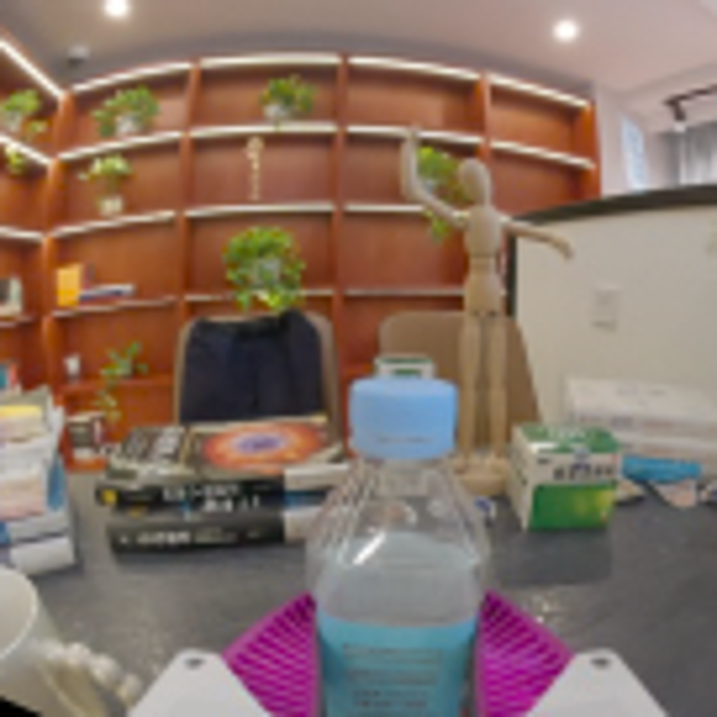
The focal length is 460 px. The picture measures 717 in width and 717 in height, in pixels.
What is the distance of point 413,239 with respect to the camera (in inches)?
98.60

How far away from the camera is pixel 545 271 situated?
121.0cm

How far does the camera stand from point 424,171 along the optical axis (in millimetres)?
2236

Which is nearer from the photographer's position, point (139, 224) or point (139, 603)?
point (139, 603)

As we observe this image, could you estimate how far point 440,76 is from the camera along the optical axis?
7.592ft

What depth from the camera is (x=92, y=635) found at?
0.22 meters

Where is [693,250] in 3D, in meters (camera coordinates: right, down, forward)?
(0.629, -0.226, 0.690)

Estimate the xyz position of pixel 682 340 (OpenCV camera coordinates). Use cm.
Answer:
(62.6, -5.2, 73.5)

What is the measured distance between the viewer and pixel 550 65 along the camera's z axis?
225.9cm

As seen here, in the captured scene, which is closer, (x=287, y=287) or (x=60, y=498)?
(x=60, y=498)

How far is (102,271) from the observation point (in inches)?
90.08

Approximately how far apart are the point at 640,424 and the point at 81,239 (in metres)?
2.74

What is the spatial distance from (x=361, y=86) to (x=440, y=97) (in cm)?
47.8

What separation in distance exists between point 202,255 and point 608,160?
2.53 meters

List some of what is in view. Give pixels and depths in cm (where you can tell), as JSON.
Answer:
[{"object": "water bottle", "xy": [398, 582]}, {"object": "dark counter", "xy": [698, 582], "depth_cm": 24.7}]

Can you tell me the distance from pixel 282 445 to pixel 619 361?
32.27 inches

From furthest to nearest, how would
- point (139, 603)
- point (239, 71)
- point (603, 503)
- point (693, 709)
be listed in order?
point (239, 71), point (603, 503), point (139, 603), point (693, 709)

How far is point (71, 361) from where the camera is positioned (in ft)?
7.50
